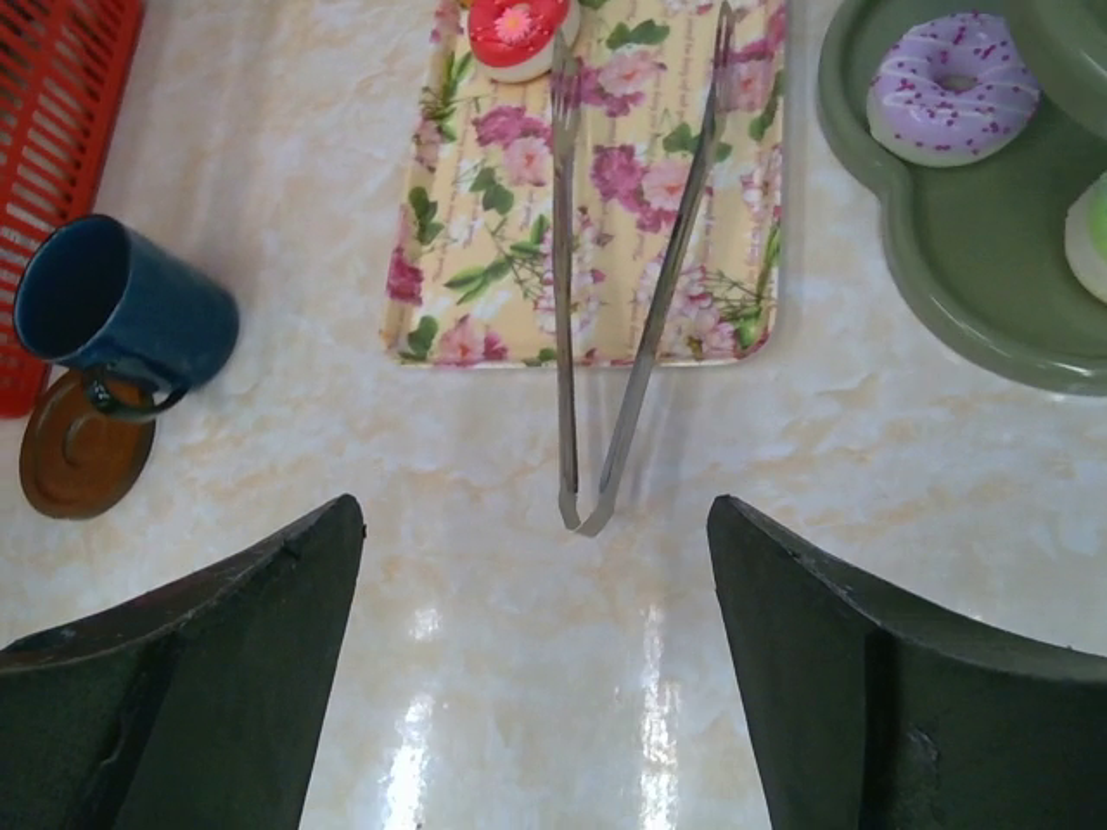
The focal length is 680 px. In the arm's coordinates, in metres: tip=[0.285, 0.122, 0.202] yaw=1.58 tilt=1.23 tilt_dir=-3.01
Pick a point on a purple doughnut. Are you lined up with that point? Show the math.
Purple doughnut: pixel (955, 94)
Where the gripper would land if lowered straight down: (675, 589)
Error right in the image: about 0.142 m
Error up in the image: about 0.200 m
Image right, in the arm's axes = (cos(yaw), sin(yaw)) = (cos(1.58), sin(1.58)) = (-0.009, 1.000)
Image up, in the arm's axes = (-sin(yaw), cos(yaw)) = (-1.000, -0.009)
Move = error right * image right + error up * image up = 0.142 * (-0.009, 1.000) + 0.200 * (-1.000, -0.009) = (-0.201, 0.140) m
New position = tip + move = (0.285, 0.122) + (-0.201, 0.140) = (0.084, 0.262) m
Distance to move = sqrt((-0.201)^2 + 0.140^2) = 0.245 m
Lined up (within 0.02 m)? 0.245 >= 0.02, so no
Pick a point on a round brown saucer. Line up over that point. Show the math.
Round brown saucer: pixel (82, 457)
Where the gripper would land if lowered straight down: (675, 589)
Error right in the image: about -0.389 m
Error up in the image: about 0.097 m
Image right, in the arm's axes = (cos(yaw), sin(yaw)) = (cos(1.58), sin(1.58)) = (-0.009, 1.000)
Image up, in the arm's axes = (-sin(yaw), cos(yaw)) = (-1.000, -0.009)
Move = error right * image right + error up * image up = -0.389 * (-0.009, 1.000) + 0.097 * (-1.000, -0.009) = (-0.093, -0.390) m
New position = tip + move = (0.285, 0.122) + (-0.093, -0.390) = (0.192, -0.268) m
Distance to move = sqrt((-0.093)^2 + (-0.390)^2) = 0.401 m
Lined up before moving (within 0.02 m)? 0.401 >= 0.02, so no
